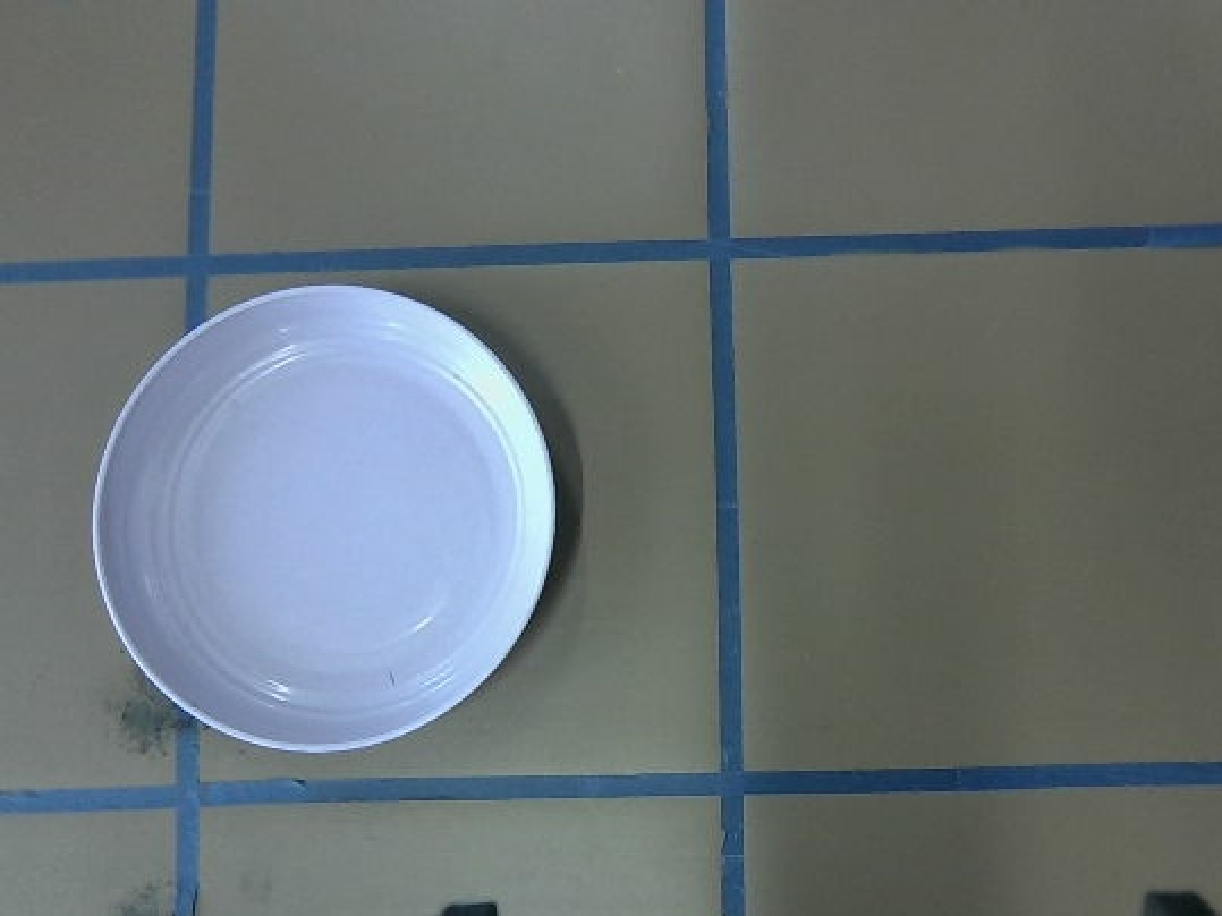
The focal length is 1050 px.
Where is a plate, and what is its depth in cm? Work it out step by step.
Position in the image: (325, 511)
Endpoints: (157, 685), (490, 351)
Span in pixels = √((490 − 157)² + (685 − 351)²) = 472 px
Actual span ≈ 19.8 cm
Distance = focal length × actual span ÷ span in pixels = 1050 × 19.8 ÷ 472 = 44.0 cm
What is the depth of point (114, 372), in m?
0.475
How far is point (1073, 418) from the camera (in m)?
0.461
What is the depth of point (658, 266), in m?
0.472
